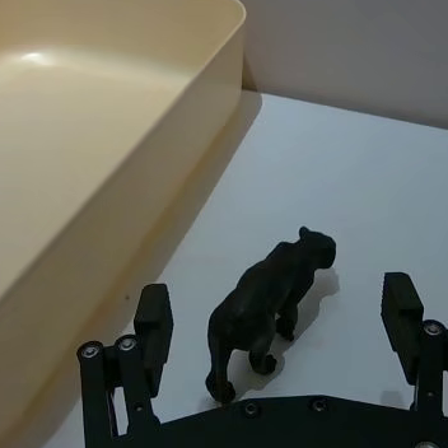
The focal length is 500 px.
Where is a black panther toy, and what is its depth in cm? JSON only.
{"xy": [267, 299], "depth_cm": 21.7}
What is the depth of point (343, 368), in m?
0.25
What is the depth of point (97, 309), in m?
0.26
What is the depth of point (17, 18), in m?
0.44
